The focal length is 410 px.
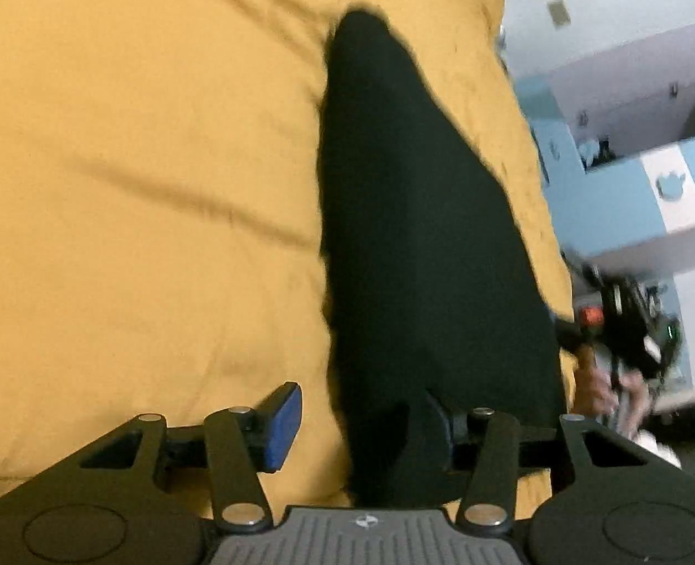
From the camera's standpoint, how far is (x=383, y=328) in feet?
0.688

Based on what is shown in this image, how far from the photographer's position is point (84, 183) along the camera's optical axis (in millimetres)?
135

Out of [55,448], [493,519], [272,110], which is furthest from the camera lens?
[272,110]

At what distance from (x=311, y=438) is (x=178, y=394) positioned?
0.247 ft

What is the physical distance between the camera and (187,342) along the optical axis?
16.0 centimetres

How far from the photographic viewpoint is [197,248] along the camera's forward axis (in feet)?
0.564

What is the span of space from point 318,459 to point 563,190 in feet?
6.589

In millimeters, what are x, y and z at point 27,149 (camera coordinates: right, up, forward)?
(-121, 51, 115)

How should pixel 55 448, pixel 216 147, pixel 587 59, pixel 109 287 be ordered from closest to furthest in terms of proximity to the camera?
1. pixel 55 448
2. pixel 109 287
3. pixel 216 147
4. pixel 587 59

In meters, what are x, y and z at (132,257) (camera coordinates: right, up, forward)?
(-0.085, 0.011, 0.147)

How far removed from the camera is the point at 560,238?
175.5 cm

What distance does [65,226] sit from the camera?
0.412 ft

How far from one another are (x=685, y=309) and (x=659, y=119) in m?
1.076

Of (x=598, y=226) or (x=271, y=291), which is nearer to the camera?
(x=271, y=291)

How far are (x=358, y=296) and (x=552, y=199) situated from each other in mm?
1943

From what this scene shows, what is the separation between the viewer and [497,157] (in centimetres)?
64.3

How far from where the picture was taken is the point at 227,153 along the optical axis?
197 mm

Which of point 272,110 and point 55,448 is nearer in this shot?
point 55,448

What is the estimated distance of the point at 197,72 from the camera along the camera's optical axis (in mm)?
195

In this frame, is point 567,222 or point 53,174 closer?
point 53,174

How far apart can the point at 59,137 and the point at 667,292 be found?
2405mm

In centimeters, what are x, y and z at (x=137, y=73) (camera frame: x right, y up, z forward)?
(-10.3, 10.2, 16.3)

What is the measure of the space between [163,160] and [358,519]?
0.538ft
